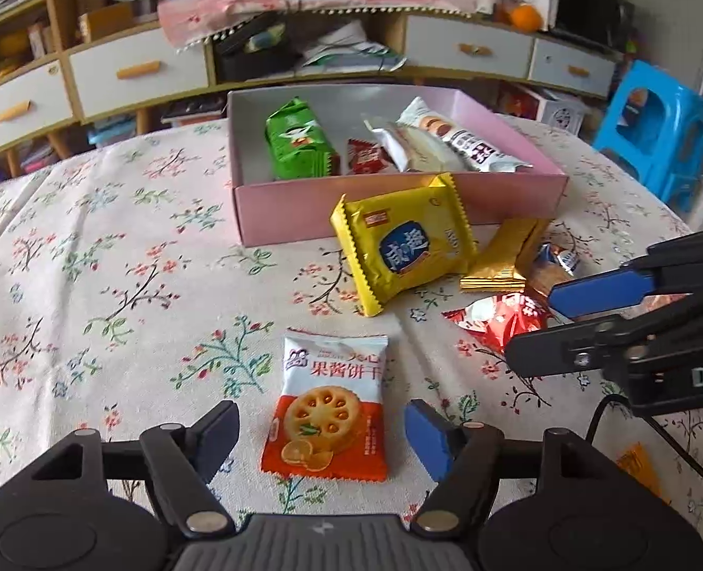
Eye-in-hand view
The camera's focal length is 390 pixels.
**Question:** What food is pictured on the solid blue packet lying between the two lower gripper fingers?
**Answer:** The packet between those fingers is white and orange-red rather than solid blue, and it shows a round biscuit.

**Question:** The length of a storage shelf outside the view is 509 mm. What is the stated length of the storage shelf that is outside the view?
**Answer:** 509 mm

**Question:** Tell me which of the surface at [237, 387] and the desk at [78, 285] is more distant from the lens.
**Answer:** desk at [78, 285]

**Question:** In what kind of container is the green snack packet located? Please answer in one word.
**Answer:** Box

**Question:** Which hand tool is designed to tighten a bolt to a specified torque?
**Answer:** A torque wrench

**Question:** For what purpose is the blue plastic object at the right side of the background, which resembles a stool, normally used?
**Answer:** Sitting on

